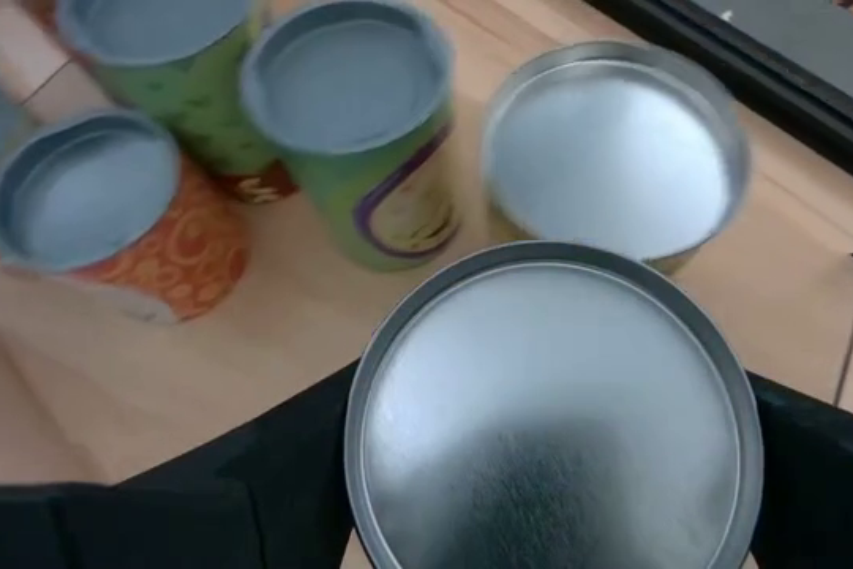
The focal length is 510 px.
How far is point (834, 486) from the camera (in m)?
0.067
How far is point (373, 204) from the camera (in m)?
0.173
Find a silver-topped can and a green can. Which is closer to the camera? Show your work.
Silver-topped can: pixel (618, 157), depth: about 13.4 cm
Green can: pixel (161, 46), depth: about 17.4 cm
Comparison: 13.4 < 17.4
Answer: silver-topped can
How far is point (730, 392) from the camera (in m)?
0.083
